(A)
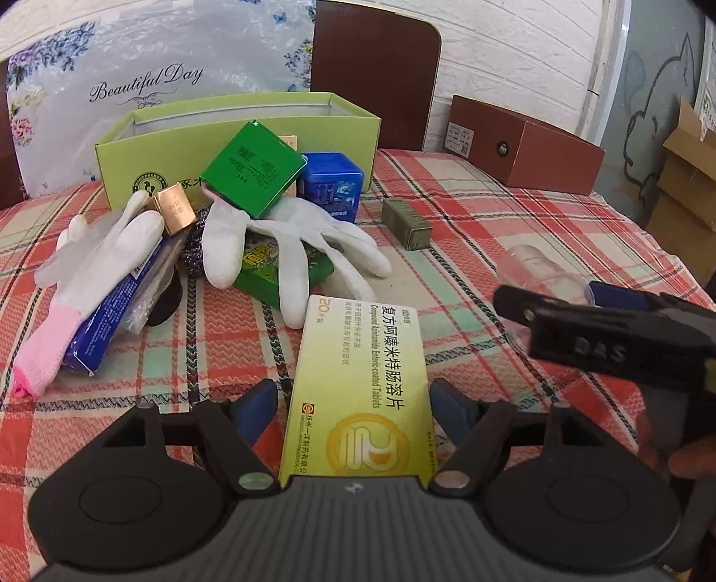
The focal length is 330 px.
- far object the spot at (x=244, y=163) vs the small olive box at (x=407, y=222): The small olive box at (x=407, y=222)
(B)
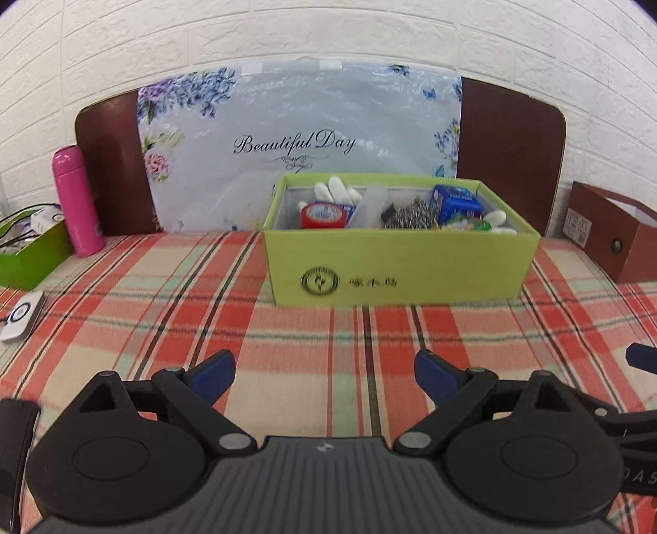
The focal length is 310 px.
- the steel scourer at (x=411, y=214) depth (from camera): 27.9 cm
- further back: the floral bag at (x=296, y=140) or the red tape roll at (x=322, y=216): The floral bag
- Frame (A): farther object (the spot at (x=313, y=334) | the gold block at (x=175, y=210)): The gold block at (x=175, y=210)
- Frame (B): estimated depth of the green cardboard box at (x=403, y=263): 27.6 cm
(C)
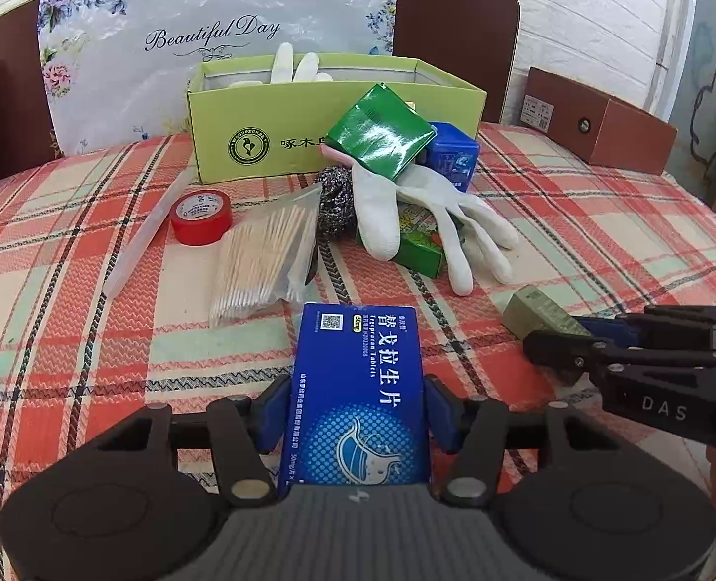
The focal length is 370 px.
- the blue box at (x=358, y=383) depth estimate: 14.1 cm
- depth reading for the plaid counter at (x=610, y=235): 31.9 cm
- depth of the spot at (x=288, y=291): 19.8 cm
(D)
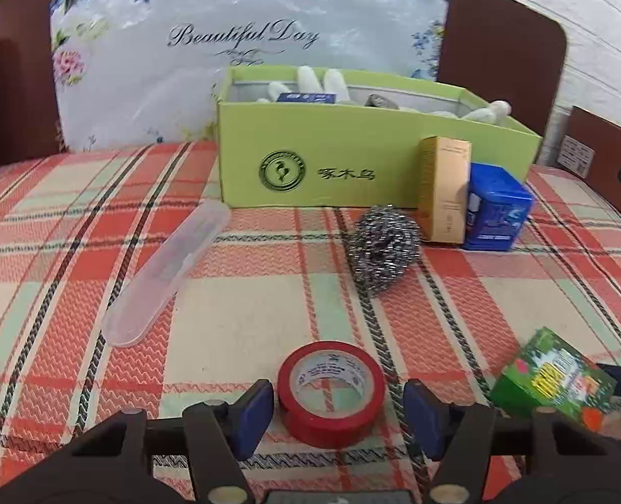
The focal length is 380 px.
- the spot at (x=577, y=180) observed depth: 46.4 cm
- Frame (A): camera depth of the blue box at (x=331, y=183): 27.0 cm
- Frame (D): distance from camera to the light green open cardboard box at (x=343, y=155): 28.3 cm
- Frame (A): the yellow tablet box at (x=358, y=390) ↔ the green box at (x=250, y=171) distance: 18.7 cm
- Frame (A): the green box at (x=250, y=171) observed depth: 23.5 cm
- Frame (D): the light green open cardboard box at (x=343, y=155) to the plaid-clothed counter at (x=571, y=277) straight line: 22.1 cm
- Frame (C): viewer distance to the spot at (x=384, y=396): 13.7 cm
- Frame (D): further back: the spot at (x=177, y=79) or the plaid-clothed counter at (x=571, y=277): The spot at (x=177, y=79)
